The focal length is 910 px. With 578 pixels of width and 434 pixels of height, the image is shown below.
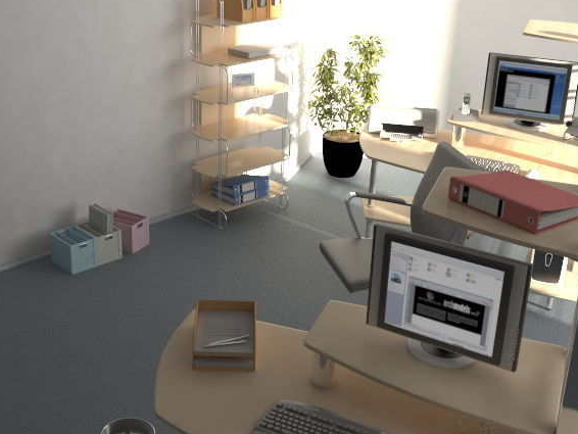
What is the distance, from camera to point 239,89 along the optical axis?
241 inches

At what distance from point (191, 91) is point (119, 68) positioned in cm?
62

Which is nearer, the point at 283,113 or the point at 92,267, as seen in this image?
the point at 92,267

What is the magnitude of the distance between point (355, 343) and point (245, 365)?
0.40m

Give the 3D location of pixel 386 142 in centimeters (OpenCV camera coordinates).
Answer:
(60, -46, 565)

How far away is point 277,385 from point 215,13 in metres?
3.52

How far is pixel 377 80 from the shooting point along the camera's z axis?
6.88 m

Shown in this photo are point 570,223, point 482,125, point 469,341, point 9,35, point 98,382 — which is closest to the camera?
point 570,223

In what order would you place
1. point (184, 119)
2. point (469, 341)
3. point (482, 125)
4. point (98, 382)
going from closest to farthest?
point (469, 341), point (98, 382), point (482, 125), point (184, 119)

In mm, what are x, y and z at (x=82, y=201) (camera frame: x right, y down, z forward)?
(-1329, -98, 5738)

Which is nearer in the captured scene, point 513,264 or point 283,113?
point 513,264

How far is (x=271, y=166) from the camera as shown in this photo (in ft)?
22.6

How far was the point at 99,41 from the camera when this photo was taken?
5.46 m

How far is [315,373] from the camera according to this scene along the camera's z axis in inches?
124

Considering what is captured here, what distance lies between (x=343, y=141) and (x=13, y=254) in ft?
8.95

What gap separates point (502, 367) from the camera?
294 cm

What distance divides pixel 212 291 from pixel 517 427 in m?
2.81

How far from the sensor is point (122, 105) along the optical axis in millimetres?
5729

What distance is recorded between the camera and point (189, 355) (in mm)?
3298

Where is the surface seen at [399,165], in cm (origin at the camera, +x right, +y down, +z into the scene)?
(63, -29, 528)

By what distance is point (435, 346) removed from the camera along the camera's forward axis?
3051mm

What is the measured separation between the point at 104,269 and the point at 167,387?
8.31 feet

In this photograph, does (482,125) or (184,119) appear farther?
(184,119)
